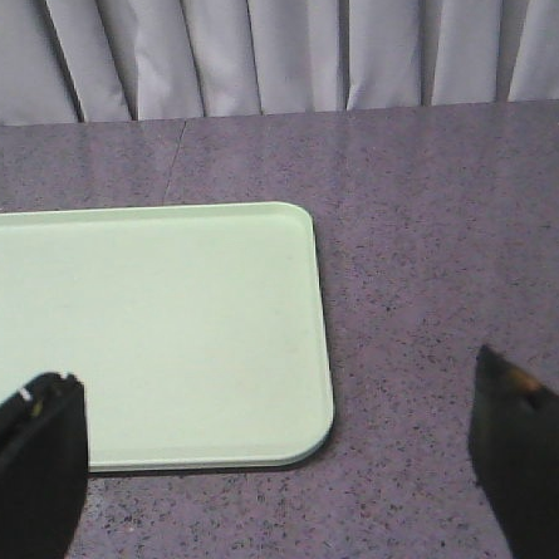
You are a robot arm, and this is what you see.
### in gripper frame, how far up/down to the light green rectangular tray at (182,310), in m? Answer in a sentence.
Move 0.130m down.

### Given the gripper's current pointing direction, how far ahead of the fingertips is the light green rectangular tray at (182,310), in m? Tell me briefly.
Close to 0.300m.

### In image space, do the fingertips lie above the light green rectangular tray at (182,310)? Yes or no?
No.

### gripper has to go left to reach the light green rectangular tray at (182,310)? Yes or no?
Yes.

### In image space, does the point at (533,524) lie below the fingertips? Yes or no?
Yes.

